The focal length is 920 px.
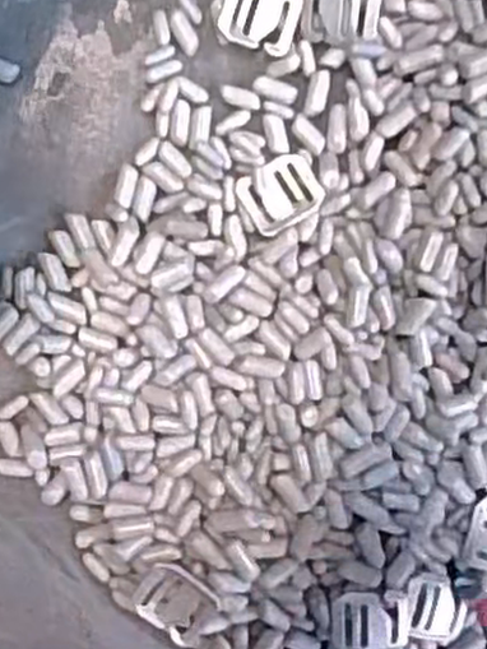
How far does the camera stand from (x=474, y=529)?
17.35 inches

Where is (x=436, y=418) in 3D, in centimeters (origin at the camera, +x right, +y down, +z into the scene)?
(8.8, 4.3, 43.0)

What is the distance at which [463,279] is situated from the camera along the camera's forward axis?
0.423 metres

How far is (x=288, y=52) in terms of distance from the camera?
0.415m

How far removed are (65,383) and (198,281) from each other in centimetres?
7.6

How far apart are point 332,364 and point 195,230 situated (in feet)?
0.282

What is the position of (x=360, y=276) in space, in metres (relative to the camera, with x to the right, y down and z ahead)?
(0.052, -0.022, 0.416)

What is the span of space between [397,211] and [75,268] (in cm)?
14.8

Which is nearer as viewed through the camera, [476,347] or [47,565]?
[47,565]

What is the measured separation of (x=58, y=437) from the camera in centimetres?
41.6

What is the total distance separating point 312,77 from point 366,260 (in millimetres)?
88

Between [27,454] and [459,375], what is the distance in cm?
20.3

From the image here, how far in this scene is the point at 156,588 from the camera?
0.412 metres

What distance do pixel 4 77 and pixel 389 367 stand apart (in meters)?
0.221

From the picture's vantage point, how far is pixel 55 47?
0.416 metres

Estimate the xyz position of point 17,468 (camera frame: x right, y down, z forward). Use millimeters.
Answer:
(-104, 66, 415)

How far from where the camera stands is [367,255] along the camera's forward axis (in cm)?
41.6

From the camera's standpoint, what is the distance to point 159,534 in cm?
41.3

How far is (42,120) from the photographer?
41.6 centimetres
